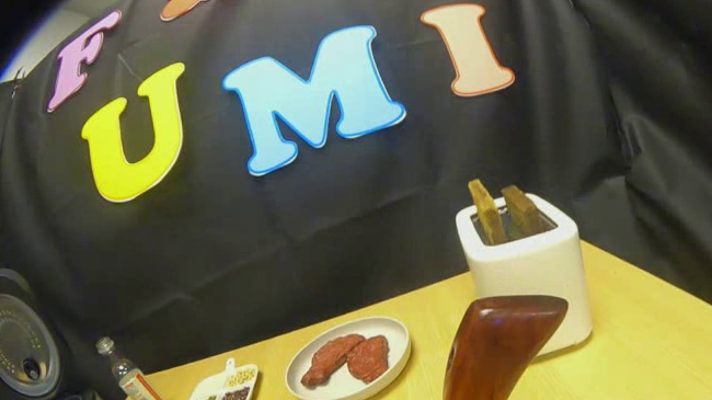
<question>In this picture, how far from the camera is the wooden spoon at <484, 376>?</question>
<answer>8.3 cm.</answer>
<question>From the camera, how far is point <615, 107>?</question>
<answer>69.6 cm.</answer>
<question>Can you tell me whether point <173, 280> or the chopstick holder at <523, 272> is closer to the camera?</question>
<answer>The chopstick holder at <523, 272>.</answer>
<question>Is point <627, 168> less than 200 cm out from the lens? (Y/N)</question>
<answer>Y.</answer>
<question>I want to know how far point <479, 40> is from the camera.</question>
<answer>75.0 cm.</answer>
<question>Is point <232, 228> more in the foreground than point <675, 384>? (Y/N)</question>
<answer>N.</answer>
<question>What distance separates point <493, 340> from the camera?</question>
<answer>8.1 cm.</answer>
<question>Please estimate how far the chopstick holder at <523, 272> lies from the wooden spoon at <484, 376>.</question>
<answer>24.4 cm.</answer>
